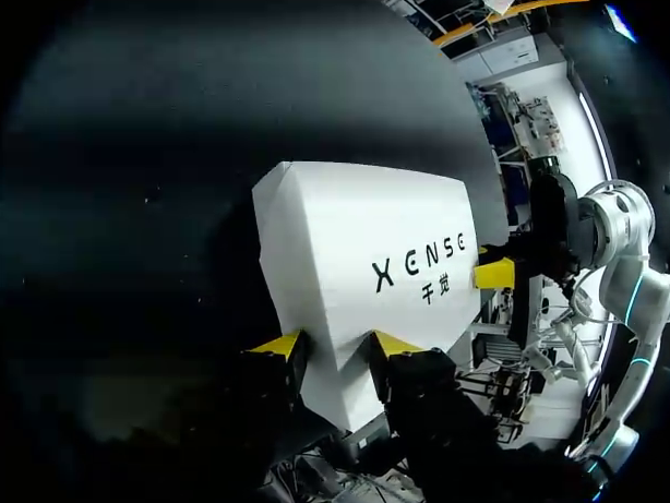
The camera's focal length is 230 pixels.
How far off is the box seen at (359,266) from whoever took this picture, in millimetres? ~109 mm
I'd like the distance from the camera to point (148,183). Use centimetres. ~8.4 cm
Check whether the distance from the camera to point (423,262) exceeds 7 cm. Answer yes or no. yes
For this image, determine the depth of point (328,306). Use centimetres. ~9.9 cm
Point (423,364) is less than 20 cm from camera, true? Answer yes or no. yes
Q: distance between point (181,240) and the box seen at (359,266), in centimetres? ~8.8 cm
